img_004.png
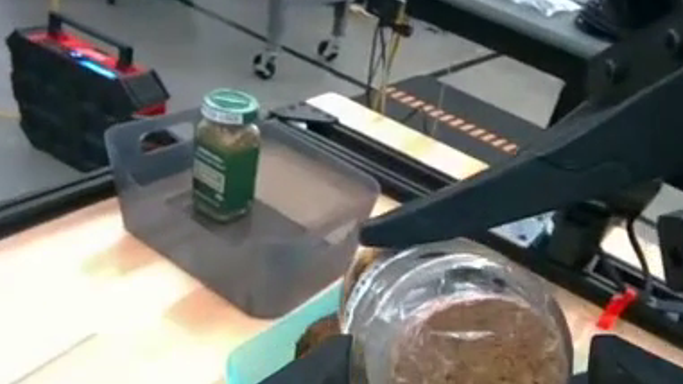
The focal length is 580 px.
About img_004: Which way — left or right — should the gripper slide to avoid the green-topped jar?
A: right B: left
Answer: A
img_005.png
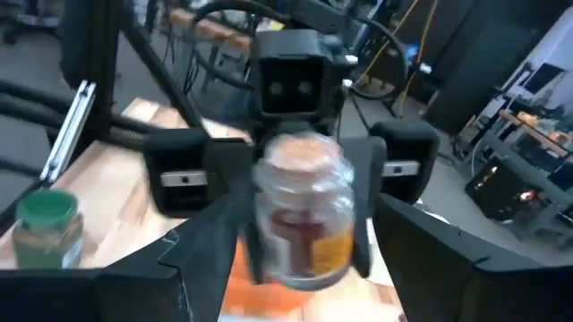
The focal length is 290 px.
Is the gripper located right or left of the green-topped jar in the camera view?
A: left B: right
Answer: B
